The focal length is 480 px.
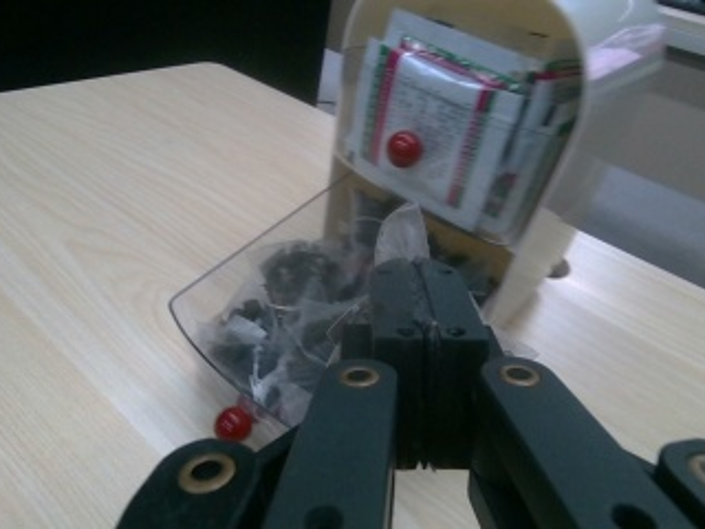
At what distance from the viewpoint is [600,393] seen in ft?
1.013

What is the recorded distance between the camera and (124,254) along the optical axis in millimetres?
345

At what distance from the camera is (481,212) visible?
0.746 feet

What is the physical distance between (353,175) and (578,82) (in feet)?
0.435

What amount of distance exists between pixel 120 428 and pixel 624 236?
69.19 inches

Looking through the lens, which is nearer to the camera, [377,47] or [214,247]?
[377,47]

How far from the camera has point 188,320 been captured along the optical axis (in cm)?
23.3

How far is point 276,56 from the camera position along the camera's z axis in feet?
3.929

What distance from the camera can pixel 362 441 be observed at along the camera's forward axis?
0.188 ft

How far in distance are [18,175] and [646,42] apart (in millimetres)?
456

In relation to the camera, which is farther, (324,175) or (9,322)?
(324,175)

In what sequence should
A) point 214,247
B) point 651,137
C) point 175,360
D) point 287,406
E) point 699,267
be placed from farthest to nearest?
1. point 699,267
2. point 651,137
3. point 214,247
4. point 175,360
5. point 287,406

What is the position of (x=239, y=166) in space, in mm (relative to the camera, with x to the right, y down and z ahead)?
(-109, -95, 466)

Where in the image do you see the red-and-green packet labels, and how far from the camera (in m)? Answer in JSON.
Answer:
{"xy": [450, 122], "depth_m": 0.213}

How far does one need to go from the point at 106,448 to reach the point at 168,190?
0.784ft

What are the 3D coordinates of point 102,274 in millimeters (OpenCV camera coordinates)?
(-169, 7, 327)

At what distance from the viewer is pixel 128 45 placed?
91.4 centimetres

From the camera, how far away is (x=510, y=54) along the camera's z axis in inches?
8.39
